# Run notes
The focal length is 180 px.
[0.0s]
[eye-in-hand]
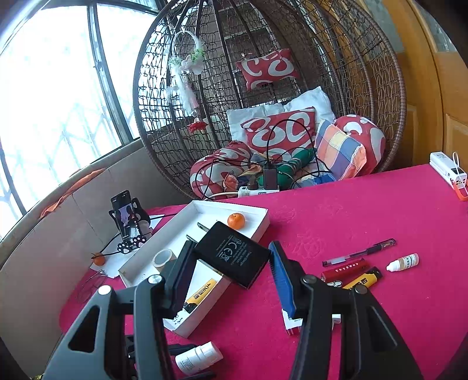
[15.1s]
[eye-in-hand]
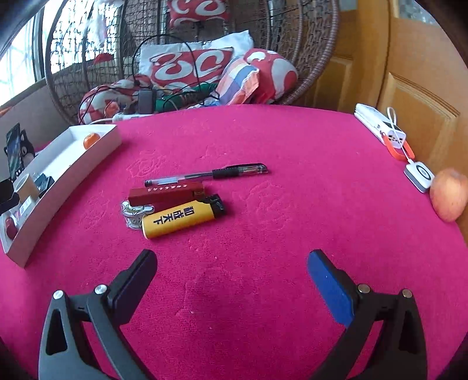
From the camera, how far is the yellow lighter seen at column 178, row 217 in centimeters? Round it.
Roughly 15 centimetres from the viewpoint.
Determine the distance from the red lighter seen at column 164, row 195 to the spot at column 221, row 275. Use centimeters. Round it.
9 centimetres or so.
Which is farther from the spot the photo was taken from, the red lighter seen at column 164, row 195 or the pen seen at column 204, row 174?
The pen sits farther back.
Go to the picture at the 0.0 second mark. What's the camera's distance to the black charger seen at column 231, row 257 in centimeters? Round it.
The camera is 11 centimetres from the black charger seen at column 231, row 257.
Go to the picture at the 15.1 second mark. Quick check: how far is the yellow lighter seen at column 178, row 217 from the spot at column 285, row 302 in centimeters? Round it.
The distance is about 11 centimetres.
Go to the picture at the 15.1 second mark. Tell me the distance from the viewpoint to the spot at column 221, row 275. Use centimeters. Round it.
Its depth is about 13 centimetres.
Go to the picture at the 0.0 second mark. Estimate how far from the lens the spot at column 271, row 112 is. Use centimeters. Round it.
That's 90 centimetres.
